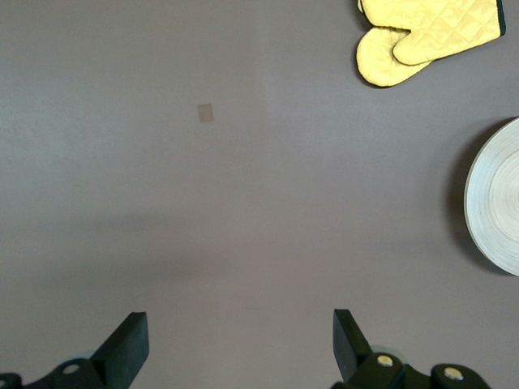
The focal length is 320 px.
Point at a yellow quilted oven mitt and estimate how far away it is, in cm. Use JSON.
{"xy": [379, 68], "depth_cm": 52.1}
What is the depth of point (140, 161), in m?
0.538
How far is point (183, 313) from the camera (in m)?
0.575
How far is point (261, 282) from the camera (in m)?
0.574
